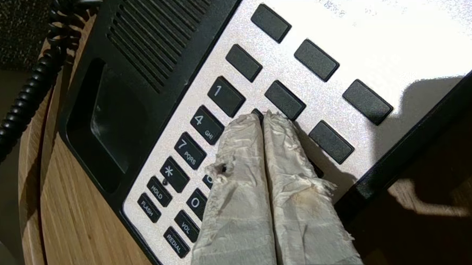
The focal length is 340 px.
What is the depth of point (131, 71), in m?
0.16
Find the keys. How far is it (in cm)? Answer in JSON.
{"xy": [226, 97], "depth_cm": 13.5}
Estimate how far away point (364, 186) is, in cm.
11.3
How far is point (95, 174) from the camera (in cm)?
19.4
